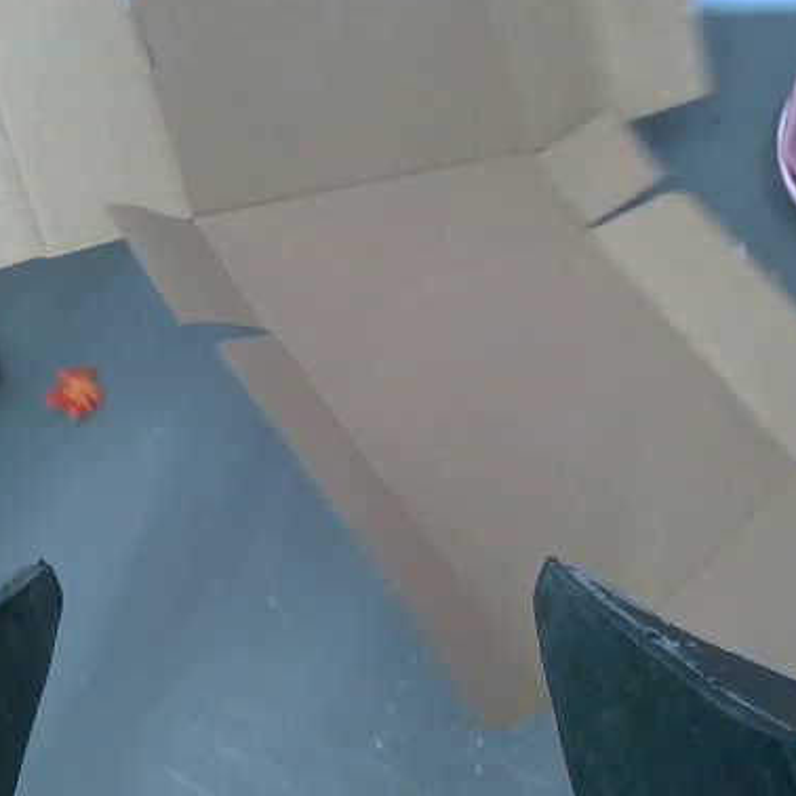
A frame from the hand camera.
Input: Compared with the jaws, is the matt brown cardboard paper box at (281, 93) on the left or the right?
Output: left
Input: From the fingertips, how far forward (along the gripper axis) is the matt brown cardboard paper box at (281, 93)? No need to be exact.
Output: 30 cm
